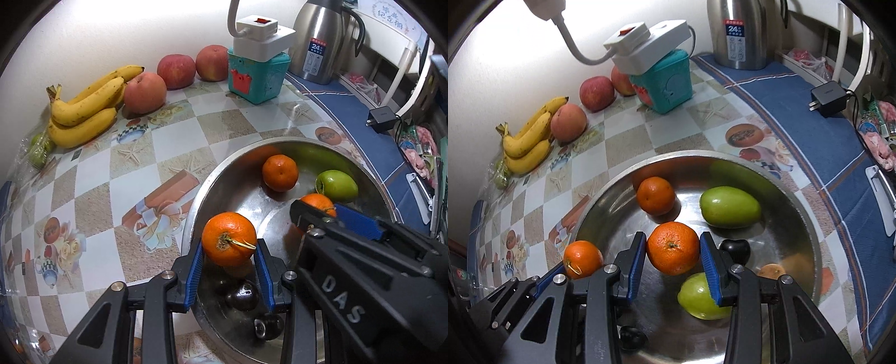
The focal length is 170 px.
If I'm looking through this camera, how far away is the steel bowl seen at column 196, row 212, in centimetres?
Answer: 13.2 cm
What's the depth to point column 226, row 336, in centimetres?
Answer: 9.5 cm
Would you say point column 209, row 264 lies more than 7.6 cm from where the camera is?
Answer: yep
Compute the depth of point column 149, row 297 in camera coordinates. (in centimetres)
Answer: 5.7 cm
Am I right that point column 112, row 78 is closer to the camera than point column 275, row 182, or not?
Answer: nope
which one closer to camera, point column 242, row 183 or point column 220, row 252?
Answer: point column 220, row 252
